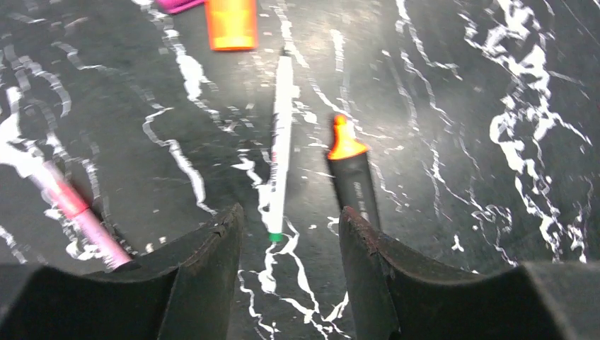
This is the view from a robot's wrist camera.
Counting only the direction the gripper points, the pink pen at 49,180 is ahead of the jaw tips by 4.0 cm.
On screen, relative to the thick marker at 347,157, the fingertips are lower.
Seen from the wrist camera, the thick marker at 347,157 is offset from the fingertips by 3.8 cm to the right.
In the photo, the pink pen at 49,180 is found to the left of the gripper.
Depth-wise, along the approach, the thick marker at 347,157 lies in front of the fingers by 6.0 cm.
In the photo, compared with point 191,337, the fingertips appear higher.
